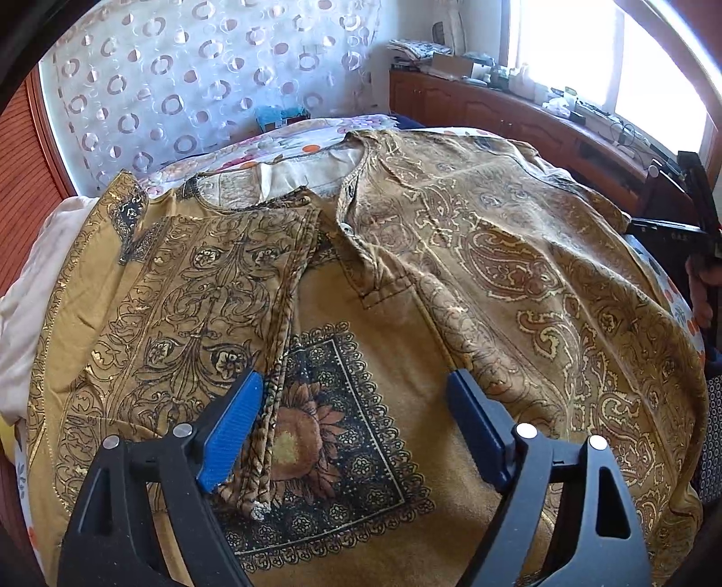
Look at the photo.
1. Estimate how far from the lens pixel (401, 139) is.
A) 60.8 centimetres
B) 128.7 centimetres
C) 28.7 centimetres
C
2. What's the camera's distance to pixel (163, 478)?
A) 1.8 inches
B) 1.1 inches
A
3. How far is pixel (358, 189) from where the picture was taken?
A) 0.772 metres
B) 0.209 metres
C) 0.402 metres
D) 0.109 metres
B
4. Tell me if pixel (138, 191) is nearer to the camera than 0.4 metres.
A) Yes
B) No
A
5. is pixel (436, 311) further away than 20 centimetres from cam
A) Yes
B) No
B
